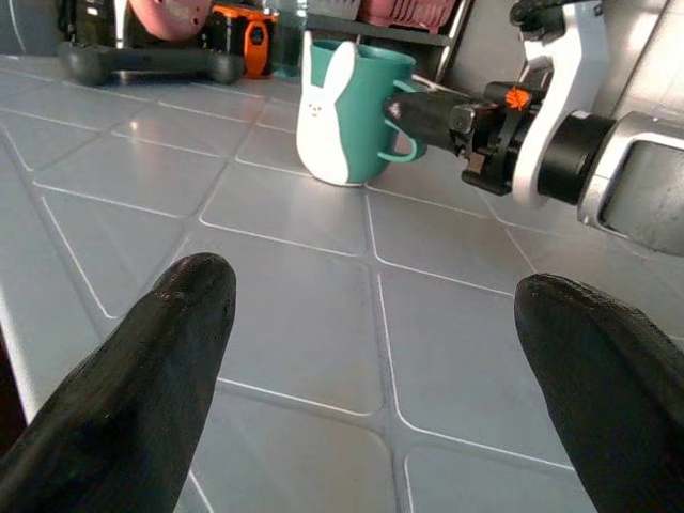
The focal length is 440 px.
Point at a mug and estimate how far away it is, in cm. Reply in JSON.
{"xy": [345, 136], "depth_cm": 30.5}
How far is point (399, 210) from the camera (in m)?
0.313
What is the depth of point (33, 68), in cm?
46.5
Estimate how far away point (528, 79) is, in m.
0.229
